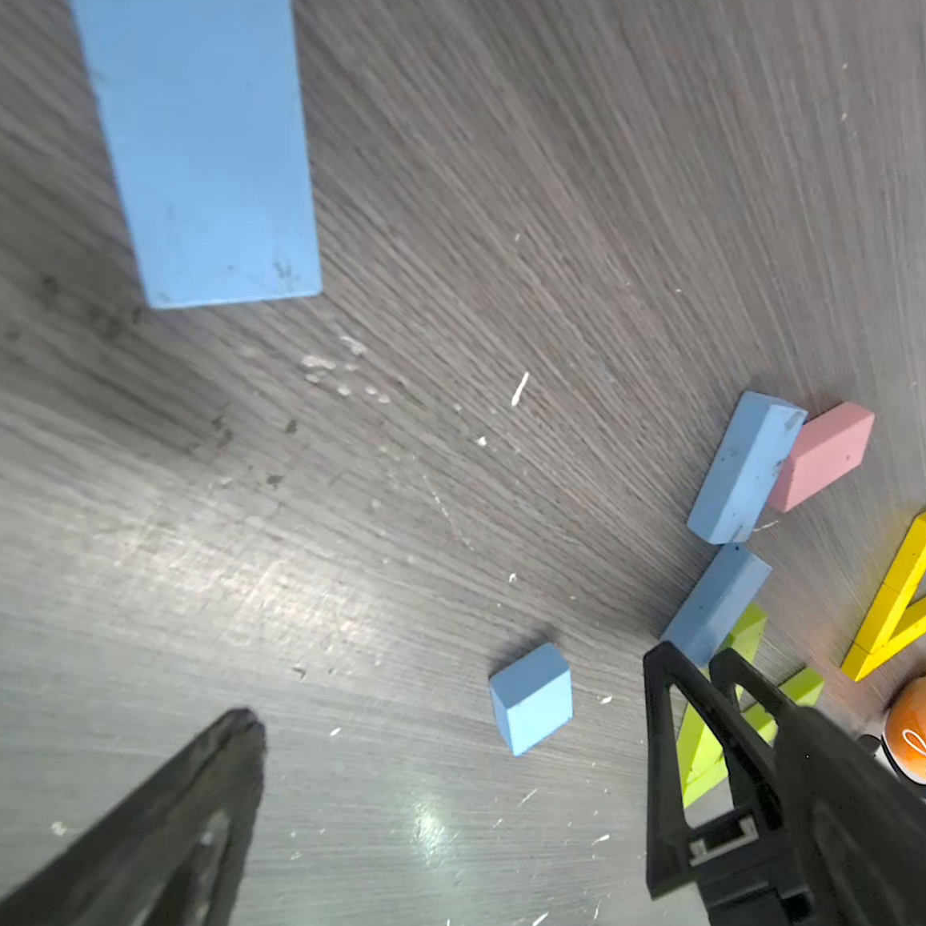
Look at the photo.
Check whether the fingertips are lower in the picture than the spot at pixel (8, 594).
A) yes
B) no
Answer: A) yes
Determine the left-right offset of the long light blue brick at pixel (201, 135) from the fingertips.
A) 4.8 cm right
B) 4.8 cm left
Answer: B) 4.8 cm left
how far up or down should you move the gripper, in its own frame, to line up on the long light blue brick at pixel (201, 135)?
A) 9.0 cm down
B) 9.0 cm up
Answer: B) 9.0 cm up
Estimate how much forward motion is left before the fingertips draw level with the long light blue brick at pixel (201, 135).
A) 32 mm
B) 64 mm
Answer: A) 32 mm
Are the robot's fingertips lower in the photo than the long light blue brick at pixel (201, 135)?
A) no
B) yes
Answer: B) yes
